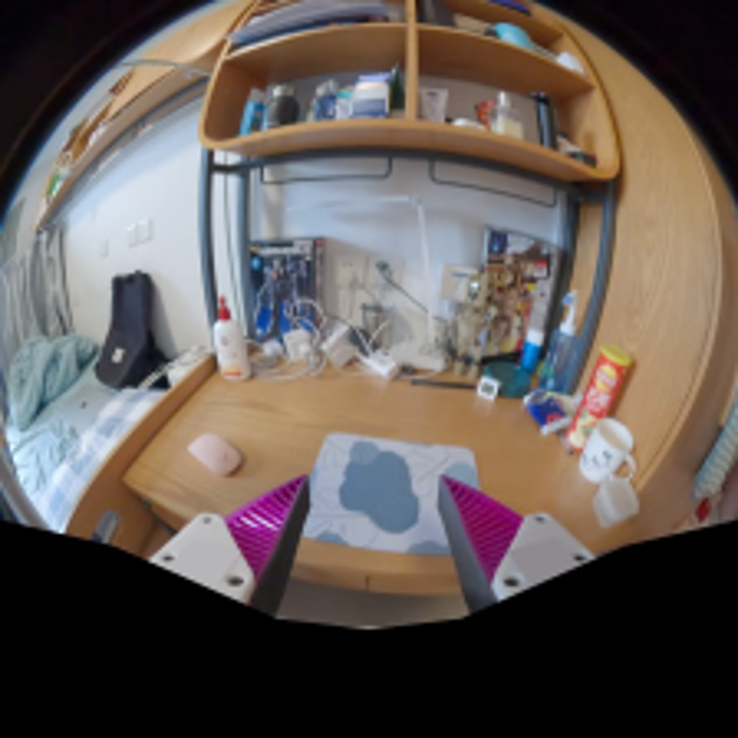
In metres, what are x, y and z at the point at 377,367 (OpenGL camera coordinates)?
(0.017, 0.002, -0.683)

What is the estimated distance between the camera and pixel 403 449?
0.49 m

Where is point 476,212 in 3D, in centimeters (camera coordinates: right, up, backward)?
(27.5, 40.3, -63.2)

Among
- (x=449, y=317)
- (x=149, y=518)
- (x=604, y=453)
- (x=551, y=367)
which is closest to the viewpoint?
(x=604, y=453)

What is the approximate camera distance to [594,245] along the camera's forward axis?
0.47m

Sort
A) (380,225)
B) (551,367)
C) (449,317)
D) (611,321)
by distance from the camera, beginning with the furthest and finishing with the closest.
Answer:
(449,317) > (380,225) > (551,367) > (611,321)

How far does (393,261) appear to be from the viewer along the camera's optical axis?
73.3 cm

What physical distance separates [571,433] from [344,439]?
45.8 centimetres

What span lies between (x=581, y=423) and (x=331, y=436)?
0.49 metres

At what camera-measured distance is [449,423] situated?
553 mm

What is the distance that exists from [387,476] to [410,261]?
54.5 cm

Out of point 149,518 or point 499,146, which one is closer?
point 499,146

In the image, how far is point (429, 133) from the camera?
0.36 meters

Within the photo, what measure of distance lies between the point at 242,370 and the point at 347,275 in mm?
377

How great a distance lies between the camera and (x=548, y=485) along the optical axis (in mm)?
396

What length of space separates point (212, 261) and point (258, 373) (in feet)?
0.99

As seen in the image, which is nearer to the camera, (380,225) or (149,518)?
(149,518)

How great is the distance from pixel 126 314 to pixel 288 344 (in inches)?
32.03

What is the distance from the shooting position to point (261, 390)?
2.055ft

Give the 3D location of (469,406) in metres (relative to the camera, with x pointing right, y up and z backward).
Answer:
(0.217, -0.085, -0.599)

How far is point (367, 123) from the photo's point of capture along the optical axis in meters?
0.34

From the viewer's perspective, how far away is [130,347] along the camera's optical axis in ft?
2.74

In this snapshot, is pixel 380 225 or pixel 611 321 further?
pixel 380 225
